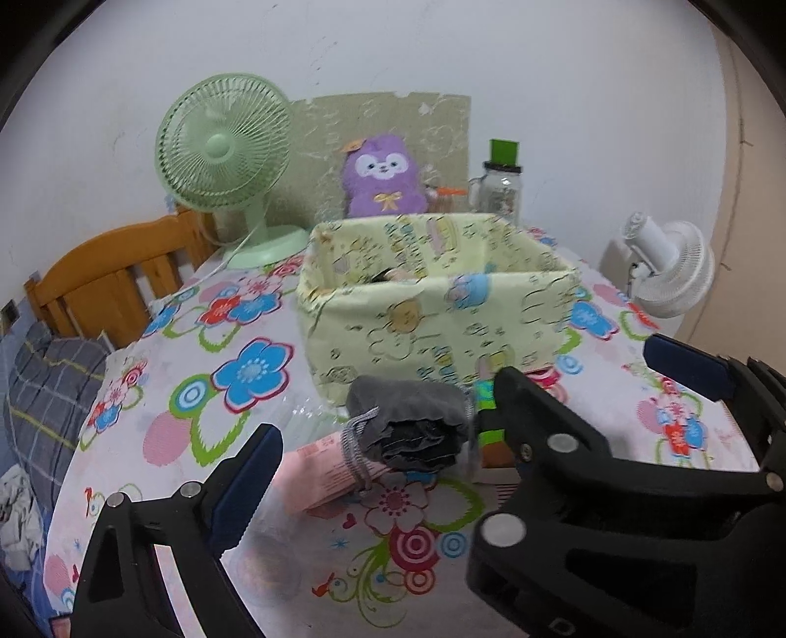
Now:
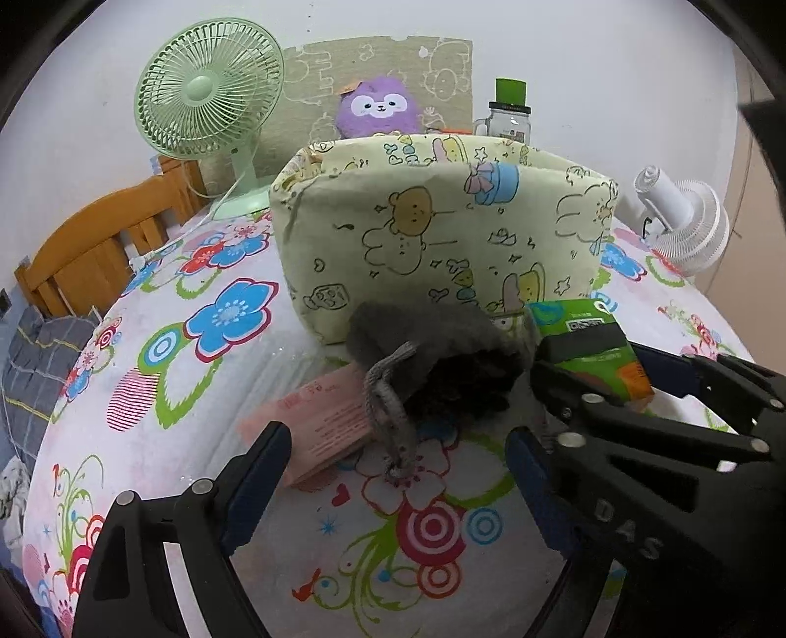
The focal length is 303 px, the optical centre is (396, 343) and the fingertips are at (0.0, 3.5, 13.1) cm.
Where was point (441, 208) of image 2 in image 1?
[428, 312]
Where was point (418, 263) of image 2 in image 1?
[409, 351]
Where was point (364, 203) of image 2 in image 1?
[369, 312]
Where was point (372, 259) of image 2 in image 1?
[374, 350]
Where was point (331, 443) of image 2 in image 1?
[337, 482]
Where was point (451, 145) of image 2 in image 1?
[444, 224]
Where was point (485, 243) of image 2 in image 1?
[462, 334]
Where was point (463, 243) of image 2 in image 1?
[445, 335]
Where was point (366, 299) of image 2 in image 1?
[363, 374]
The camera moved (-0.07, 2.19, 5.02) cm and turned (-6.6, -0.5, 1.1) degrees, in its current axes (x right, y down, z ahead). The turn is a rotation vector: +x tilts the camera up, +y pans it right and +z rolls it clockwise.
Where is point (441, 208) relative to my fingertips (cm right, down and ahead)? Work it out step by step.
Same point in image 1: (428, 312)
Lens distortion: too large to triangulate
Depth by eye ≈ 12.6 cm
Right of the camera ≈ 2.0 cm
Down from the camera ≈ -6.1 cm
Offset = (right, down, depth) − fingertips = (2.0, -6.1, 12.6) − (0.0, 3.5, 13.1) = (2.0, -9.6, -0.5) cm
Between the fingers? no
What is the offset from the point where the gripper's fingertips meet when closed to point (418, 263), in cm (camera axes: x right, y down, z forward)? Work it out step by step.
Same point in image 1: (409, 351)
Lens distortion: small
Corrected for the turn = (409, 351) rotated by (6.6, 0.5, -1.1) degrees = (412, 316)
Parallax in y = 316 − 263 = 53 px
Pixels from centre = 316 − 343 = -27 px
Depth = (focal length × move down − pixels from centre × move ahead) ÷ parallax = (303 × 2.19 − (-27) × 5.02) ÷ 53 = (663.57 − (-135.54)) ÷ 53 = 799.11 ÷ 53 = 15.1 cm
Right of the camera = (x − centre x) × depth ÷ focal length = (418 − 396) × 15.1 ÷ 303 = 1.1 cm
Down from the camera = (y − centre y) × depth ÷ focal length = (263 − 343) × 15.1 ÷ 303 = -4.0 cm
Offset = (right, down, depth) − fingertips = (1.1, -4.0, 15.1) − (0.0, 3.5, 13.1) = (1.1, -7.5, 2.0) cm
Between the fingers? no
